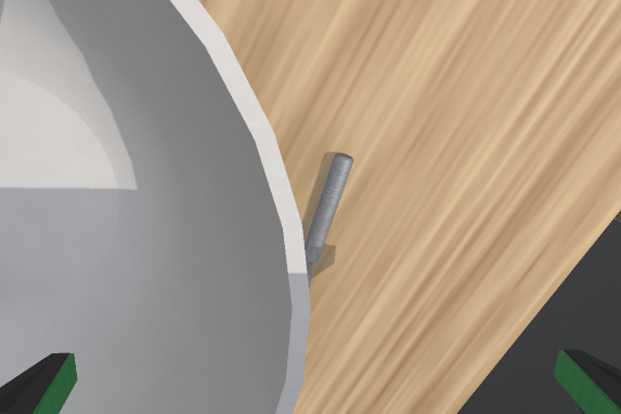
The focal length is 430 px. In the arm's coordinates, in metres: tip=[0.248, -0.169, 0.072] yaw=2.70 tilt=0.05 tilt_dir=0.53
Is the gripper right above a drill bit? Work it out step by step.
Drill bit: pixel (326, 209)
Where the gripper would land: (302, 229)
Error right in the image ≈ 0.006 m
Error up in the image ≈ 0.008 m
Image right, in the arm's axes = (cos(yaw), sin(yaw)) = (cos(2.70), sin(2.70)) = (-0.904, 0.427)
Image up, in the arm's axes = (-sin(yaw), cos(yaw)) = (-0.427, -0.904)
Move = error right × image right + error up × image up = 0.006 × (-0.904, 0.427) + 0.008 × (-0.427, -0.904) = (-0.009, -0.005) m
Goal = tip + move = (0.248, -0.169) + (-0.009, -0.005) = (0.239, -0.174) m
Length of the move = √((-0.009)² + (-0.005)²) = 0.010 m
Lined up (within 0.02 m)? 0.010 < 0.02, so yes
